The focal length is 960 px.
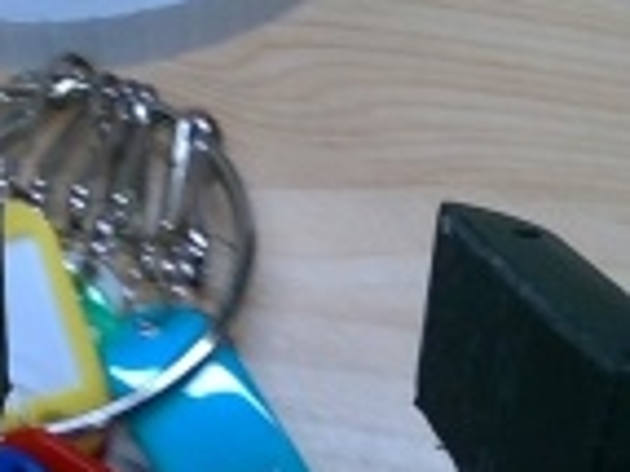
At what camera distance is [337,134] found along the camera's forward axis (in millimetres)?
202

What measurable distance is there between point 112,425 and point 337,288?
0.05 m

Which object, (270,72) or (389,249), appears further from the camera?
(270,72)

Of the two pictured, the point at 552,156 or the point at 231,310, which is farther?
the point at 552,156

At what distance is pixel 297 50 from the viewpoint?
8.44 inches

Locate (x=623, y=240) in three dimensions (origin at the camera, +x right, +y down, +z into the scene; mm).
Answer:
(57, 1, 196)

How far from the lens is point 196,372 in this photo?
0.16 m

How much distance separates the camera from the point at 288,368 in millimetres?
173

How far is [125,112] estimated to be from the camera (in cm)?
19.0

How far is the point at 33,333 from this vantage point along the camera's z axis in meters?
0.15

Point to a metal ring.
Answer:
[59,165]

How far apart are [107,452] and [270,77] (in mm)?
92

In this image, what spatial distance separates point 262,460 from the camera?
153 mm

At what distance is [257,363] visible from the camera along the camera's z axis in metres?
0.17

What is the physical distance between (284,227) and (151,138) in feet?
0.10

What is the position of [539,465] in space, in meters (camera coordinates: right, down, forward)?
(0.019, 0.020, 0.089)

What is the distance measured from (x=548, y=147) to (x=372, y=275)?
0.05 meters

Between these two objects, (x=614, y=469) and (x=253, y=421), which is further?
(x=253, y=421)
